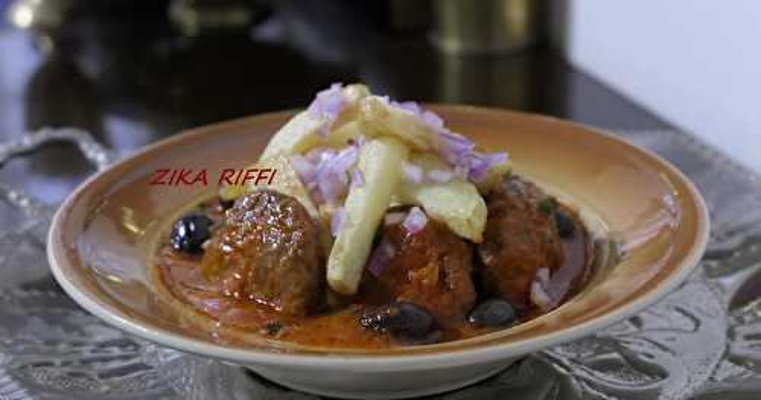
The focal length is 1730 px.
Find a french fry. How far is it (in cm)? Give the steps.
Position in the image: (364, 212)
Edges: (337, 291), (391, 137)
Size in the image = √((391 − 337)² + (291 − 137)²) = 163 px
Physical size ≈ 5.7 cm
Distance from the camera = focal length × physical size ÷ size in the image = 1730 × 5.7 ÷ 163 = 60.5 cm
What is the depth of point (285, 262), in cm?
60.1
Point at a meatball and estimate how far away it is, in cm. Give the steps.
Position in the image: (518, 241)
Edges: (510, 301), (525, 181)
Size in the image = √((525 − 510)² + (301 − 181)²) = 121 px
Physical size ≈ 4.3 cm
Distance from the camera = focal length × physical size ÷ size in the image = 1730 × 4.3 ÷ 121 = 61.5 cm
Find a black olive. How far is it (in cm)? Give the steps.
Position in the image: (402, 323)
Edges: (362, 314), (439, 330)
Size in the image = √((439 − 362)² + (330 − 314)²) = 79 px
Physical size ≈ 2.6 cm
Distance from the camera = focal length × physical size ÷ size in the image = 1730 × 2.6 ÷ 79 = 56.9 cm
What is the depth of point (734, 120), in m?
0.83
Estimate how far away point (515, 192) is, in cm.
63.8
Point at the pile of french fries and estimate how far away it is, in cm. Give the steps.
Position in the image: (379, 180)
Edges: (261, 155), (483, 201)
Size in the image = √((483 − 261)² + (201 − 155)²) = 227 px
Physical size ≈ 8.1 cm
Distance from the camera = focal length × physical size ÷ size in the image = 1730 × 8.1 ÷ 227 = 61.7 cm
